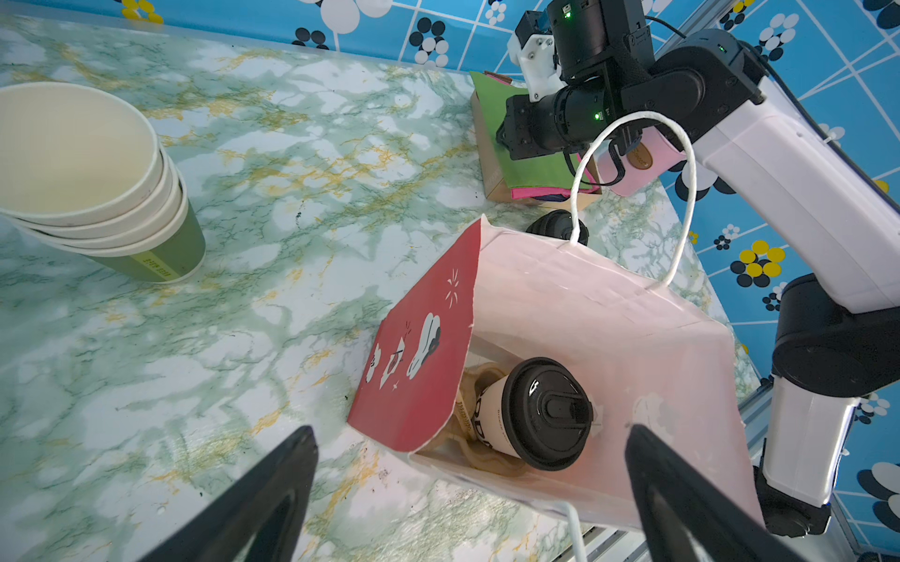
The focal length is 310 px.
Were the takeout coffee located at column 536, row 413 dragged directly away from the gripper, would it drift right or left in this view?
Right.
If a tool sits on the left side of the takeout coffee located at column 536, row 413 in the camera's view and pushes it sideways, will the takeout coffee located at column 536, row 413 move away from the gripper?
Yes.
